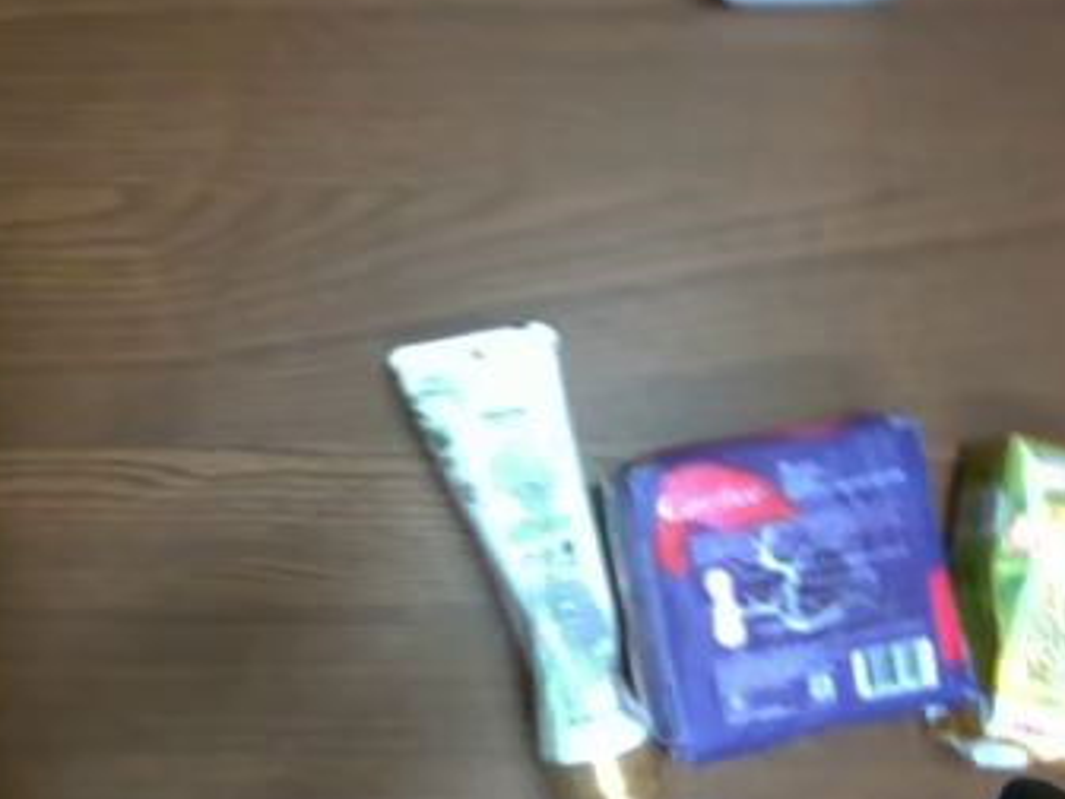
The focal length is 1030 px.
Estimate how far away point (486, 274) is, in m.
0.479
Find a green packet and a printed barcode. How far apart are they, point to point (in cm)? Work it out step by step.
Green packet: at (1041, 489), depth ≈ 42.7 cm
Printed barcode: at (895, 664), depth ≈ 40.8 cm
Offset across the image ≈ 9.8 cm
Depth offset = 42.7 − 40.8 = 1.9 cm
Total distance = √(offset across the image² + depth offset²) = √(9.8² + 1.9²) = 10.0 cm
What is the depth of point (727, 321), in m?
0.478
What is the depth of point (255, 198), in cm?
48.2
